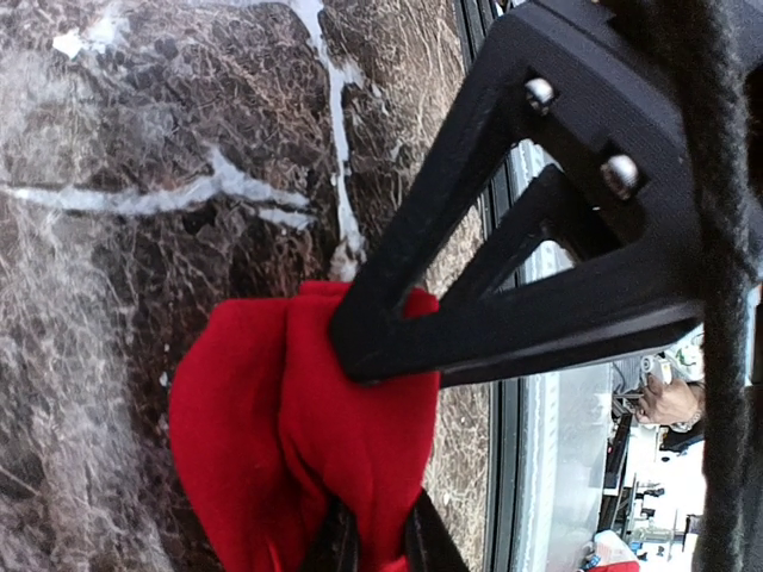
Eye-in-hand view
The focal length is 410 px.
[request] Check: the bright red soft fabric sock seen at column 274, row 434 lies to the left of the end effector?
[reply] yep
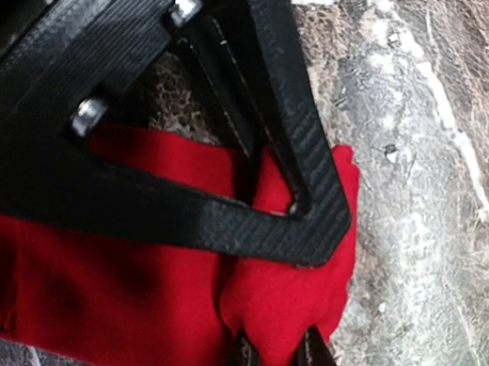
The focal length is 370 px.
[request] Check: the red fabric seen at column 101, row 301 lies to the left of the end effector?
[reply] yep
